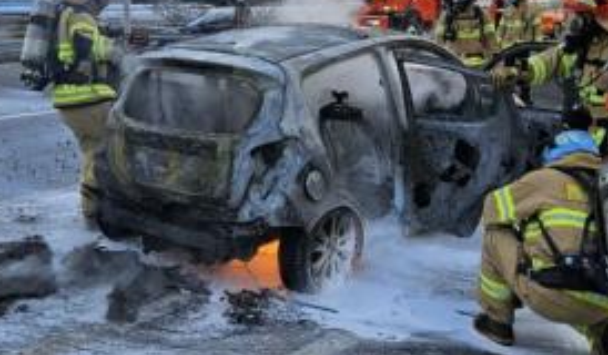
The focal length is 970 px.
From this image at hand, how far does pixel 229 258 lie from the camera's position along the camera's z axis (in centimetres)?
491

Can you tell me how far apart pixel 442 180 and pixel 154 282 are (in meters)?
1.81

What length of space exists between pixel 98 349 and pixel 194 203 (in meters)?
0.90

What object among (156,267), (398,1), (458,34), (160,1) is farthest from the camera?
(160,1)

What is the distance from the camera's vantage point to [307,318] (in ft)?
16.0

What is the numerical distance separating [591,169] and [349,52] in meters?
1.86

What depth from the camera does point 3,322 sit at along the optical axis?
4797 mm

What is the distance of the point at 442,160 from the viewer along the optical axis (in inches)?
227

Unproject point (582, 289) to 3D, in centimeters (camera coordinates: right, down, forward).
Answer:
(115, 46, 399)

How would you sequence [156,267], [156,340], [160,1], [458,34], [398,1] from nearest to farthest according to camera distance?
[156,340], [156,267], [458,34], [398,1], [160,1]

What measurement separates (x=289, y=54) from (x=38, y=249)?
1827mm

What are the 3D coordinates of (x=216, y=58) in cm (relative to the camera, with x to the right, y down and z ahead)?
(-47, -64, 519)

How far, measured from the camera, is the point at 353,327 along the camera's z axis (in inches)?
188

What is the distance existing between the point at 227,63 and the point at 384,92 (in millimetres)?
1033

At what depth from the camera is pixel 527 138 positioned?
6.21 m

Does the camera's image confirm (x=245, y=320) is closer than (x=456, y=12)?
Yes

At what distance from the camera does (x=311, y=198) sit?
5.00m

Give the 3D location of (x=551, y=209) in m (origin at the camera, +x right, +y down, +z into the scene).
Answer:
(1.03, 0.13, 4.02)

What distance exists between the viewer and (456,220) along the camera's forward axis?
593 centimetres

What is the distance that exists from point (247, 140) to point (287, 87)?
38 cm

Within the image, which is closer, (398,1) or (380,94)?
(380,94)

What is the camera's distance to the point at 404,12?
24.0 metres

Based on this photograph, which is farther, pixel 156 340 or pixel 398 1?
pixel 398 1
